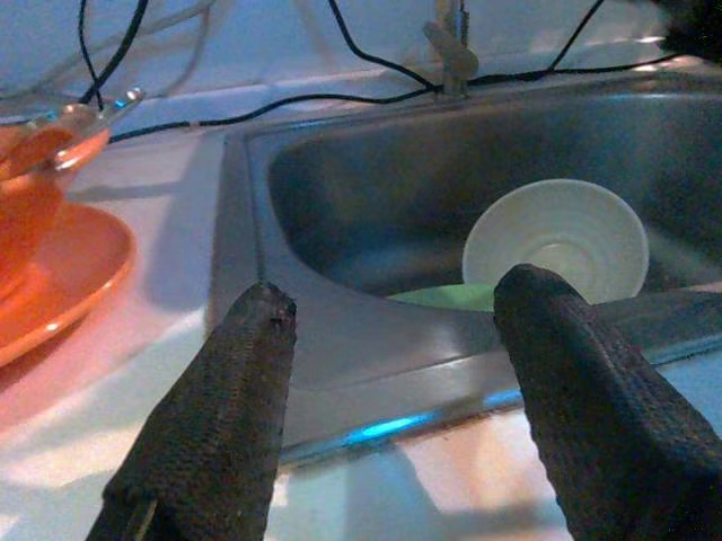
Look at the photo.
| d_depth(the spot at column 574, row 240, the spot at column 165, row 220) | 16.8 cm |
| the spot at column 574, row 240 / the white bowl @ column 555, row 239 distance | 1.8 cm |
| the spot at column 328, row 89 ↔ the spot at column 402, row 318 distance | 43.8 cm |
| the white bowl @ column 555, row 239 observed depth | 47.0 cm |
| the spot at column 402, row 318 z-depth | 17.5 cm |
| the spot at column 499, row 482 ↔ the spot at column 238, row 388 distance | 7.8 cm |
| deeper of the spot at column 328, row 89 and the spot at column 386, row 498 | The spot at column 328, row 89 |
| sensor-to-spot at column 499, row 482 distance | 11.4 cm |
